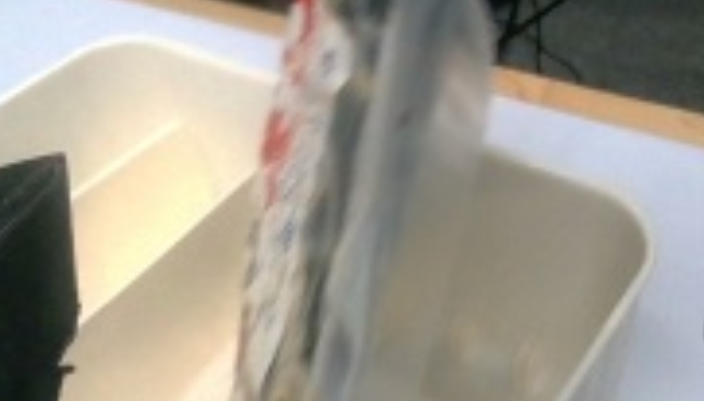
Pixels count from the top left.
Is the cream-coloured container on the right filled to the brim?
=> No, it isn't.
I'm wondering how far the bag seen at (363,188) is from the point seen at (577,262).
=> 13.5 cm.
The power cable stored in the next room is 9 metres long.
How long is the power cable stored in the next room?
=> 9 metres
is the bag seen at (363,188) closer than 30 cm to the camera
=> Yes.
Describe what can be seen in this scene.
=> A blurry, shiny plastic package with red and white markings is in front of cream-coloured plastic containers. They sit on a pale surface with a wooden edge, and a black gripper part shows at the left. The background beyond the table is dark.
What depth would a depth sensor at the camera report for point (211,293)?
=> 29.4 cm.
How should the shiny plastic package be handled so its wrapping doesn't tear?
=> Grip it gently, without sharp pulling.
